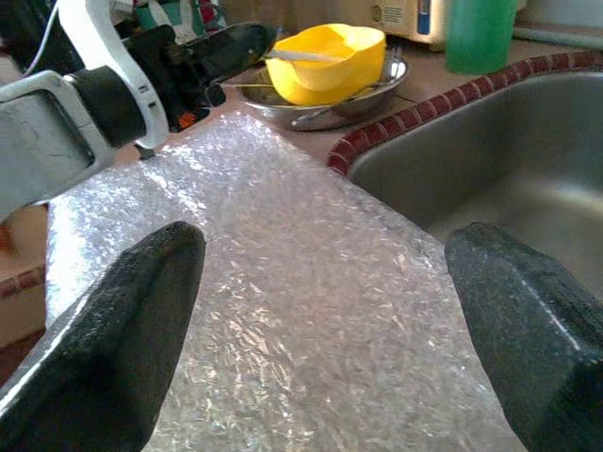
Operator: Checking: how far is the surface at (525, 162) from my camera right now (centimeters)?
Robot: Approximately 41.9 centimeters.
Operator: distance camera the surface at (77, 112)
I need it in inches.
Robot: It's 7.9 inches away.
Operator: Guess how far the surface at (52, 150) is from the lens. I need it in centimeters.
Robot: Estimated at 19.3 centimeters.
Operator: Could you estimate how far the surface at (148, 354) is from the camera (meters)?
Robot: That's 0.066 meters.
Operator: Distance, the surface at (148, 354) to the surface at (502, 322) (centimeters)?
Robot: That's roughly 6.7 centimeters.
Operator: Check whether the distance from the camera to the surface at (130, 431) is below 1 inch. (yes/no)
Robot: no
